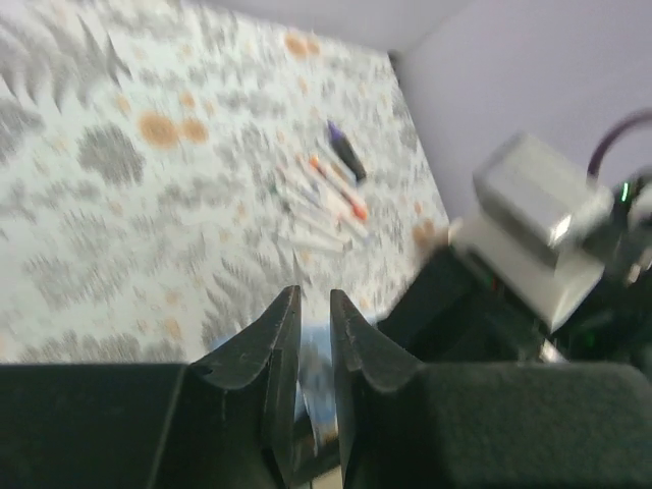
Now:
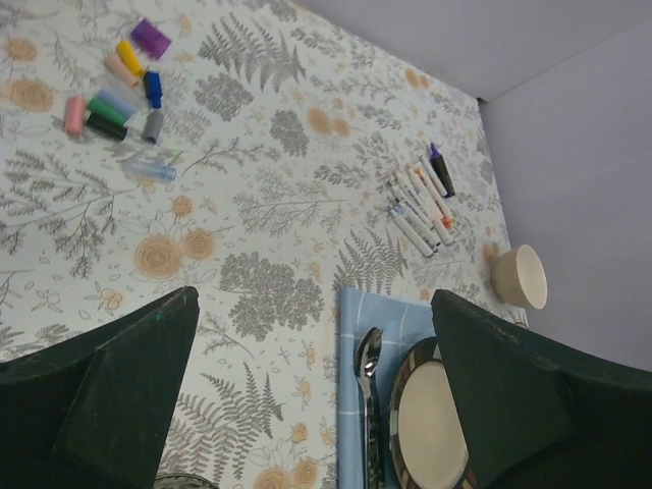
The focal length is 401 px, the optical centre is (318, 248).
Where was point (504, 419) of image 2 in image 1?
on the gripper
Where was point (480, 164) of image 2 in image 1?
[399, 130]
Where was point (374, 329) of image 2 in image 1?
hidden
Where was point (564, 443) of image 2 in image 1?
on the gripper
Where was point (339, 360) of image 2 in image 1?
hidden
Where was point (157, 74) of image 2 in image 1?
out of view
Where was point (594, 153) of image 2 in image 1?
[523, 97]
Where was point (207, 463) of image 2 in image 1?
out of view
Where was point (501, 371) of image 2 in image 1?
on the gripper
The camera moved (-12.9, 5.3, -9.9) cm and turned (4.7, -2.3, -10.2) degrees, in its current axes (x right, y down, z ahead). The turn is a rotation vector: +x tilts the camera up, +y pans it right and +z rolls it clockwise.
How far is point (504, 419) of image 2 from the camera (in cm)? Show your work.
Match in image 1: it moves with the camera, so can't triangulate
Depth by eye ≈ 9.2 cm
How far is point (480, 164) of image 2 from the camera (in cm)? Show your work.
Match in image 1: (399, 130)
Lens distortion: small
Corrected for the turn = (399, 130) rotated by (-4.7, 2.3, 10.2) degrees = (431, 181)
Disparity in x = 431 − 480 = -49 px
Pixels from centre = 431 − 318 = 113 px
Depth = (focal length × move right − pixels from centre × move ahead) / disparity = (401 × (-12.9) − 113 × (-9.9)) / (-49) = (-5172.9 − (-1118.7)) / (-49) = -4054.2 / (-49) = 82.7 cm
